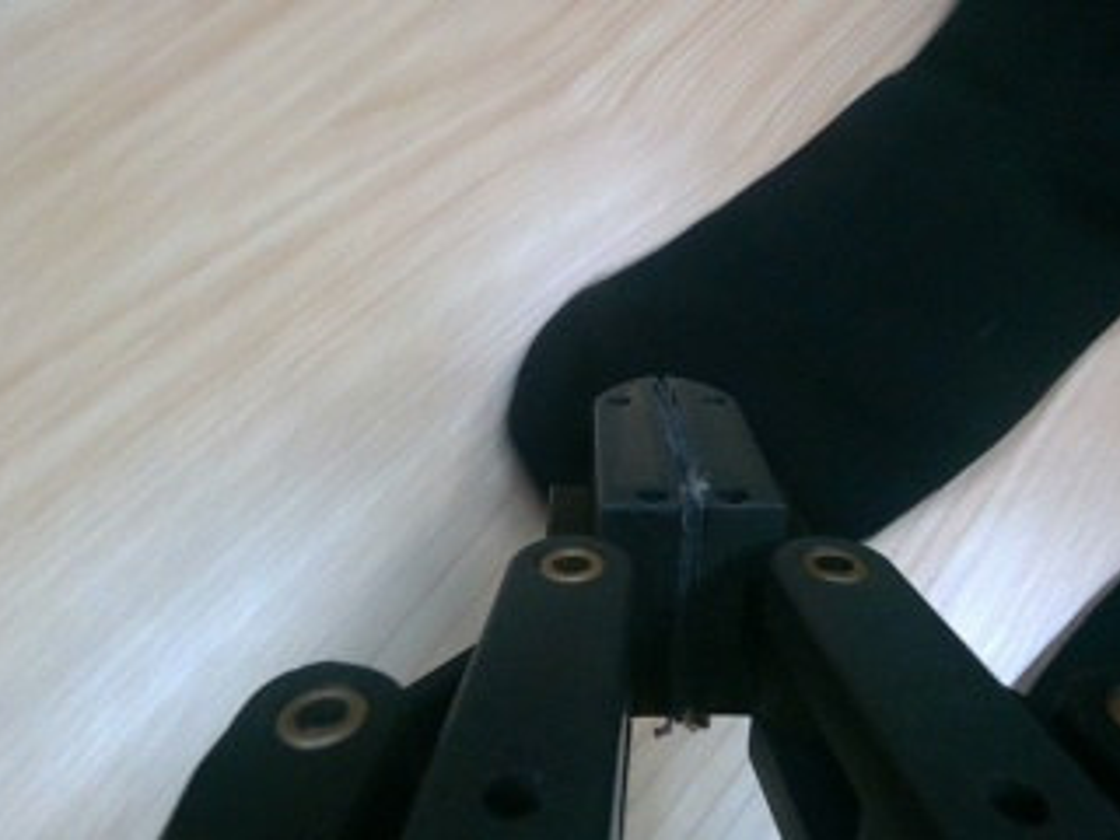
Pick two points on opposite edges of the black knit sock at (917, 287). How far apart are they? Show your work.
True size ≈ 8.2 cm
Opposite edges: (809, 146), (1017, 419)
Apparent size = √((1017 - 809)² + (419 - 146)²) = 343 px
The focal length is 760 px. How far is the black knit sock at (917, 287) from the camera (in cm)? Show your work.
Distance = focal length · true size / apparent size = 760 · 8.2 / 343 = 18.2 cm
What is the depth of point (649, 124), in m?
0.19
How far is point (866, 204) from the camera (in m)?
0.18
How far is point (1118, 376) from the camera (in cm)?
16.9
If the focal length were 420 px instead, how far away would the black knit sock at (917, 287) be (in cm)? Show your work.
Distance = focal length · true size / apparent size = 420 · 8.2 / 343 = 10.0 cm
